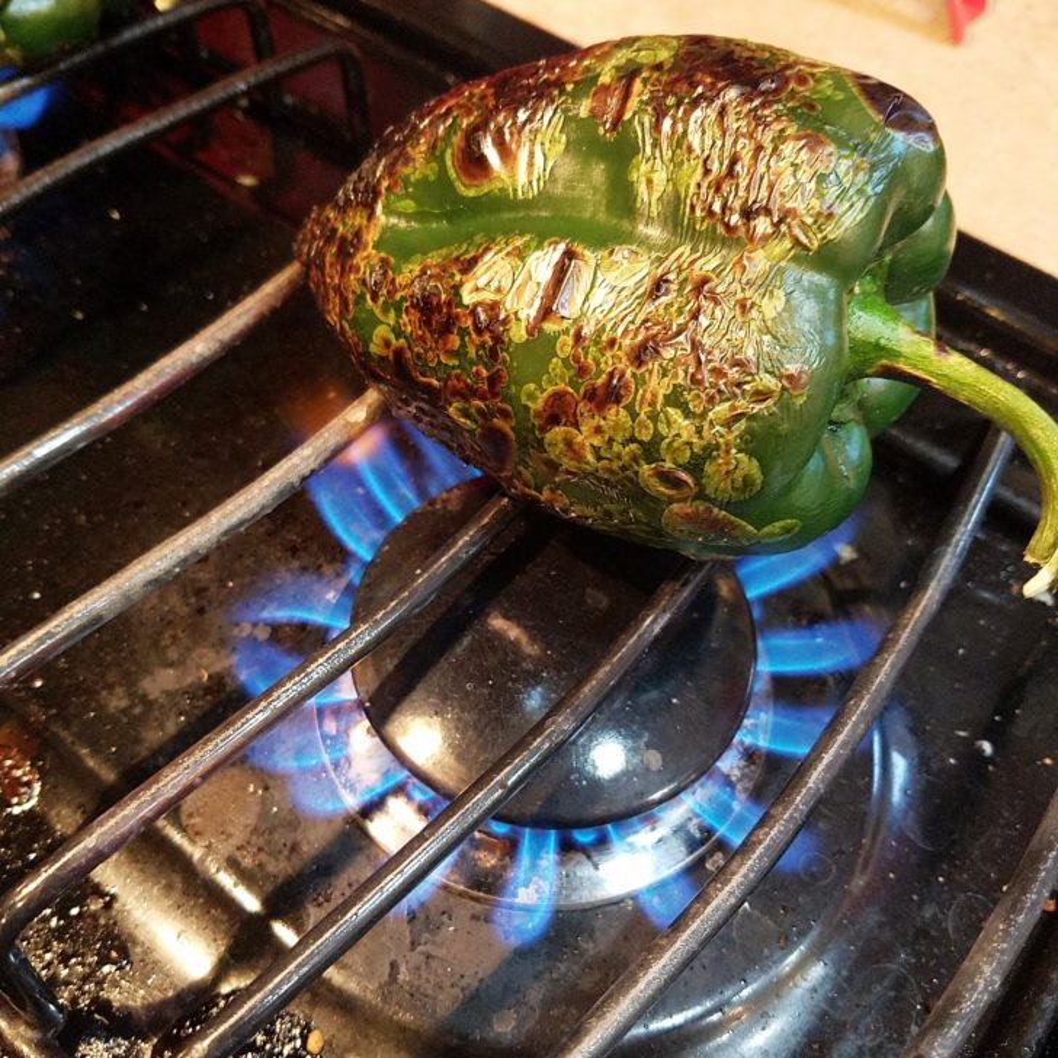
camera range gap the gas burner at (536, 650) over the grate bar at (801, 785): 1.8 inches
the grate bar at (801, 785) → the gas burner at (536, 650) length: 2.5 inches
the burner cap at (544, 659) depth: 11.5 inches
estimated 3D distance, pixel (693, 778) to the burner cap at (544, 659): 1.4 inches
